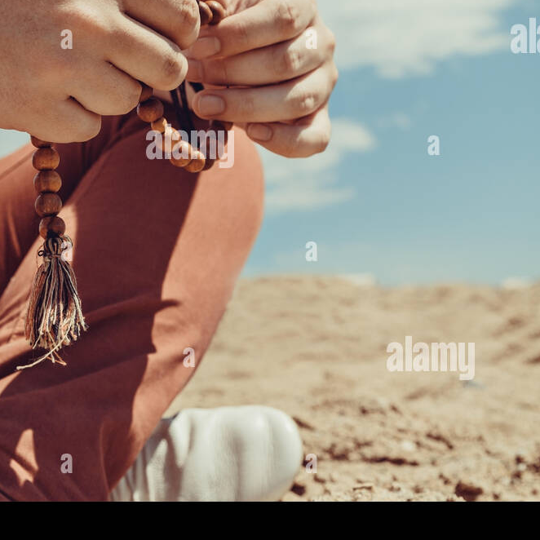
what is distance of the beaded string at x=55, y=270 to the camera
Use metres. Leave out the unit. 0.650
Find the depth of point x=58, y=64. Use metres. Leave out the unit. 0.588
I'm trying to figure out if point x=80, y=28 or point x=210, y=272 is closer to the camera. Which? point x=80, y=28
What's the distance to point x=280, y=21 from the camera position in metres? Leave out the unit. 0.699
